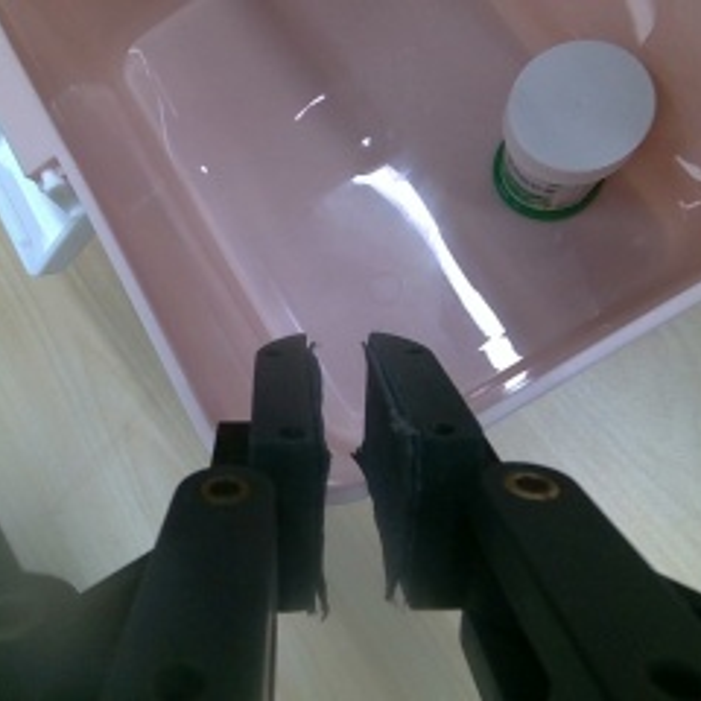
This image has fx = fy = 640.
Could you tell me whether the round white cap would fit into a gap 6 centimetres wide?
(a) Yes
(b) No
a
Say the depth of the round white cap.
(a) 18 centimetres
(b) 10 centimetres
a
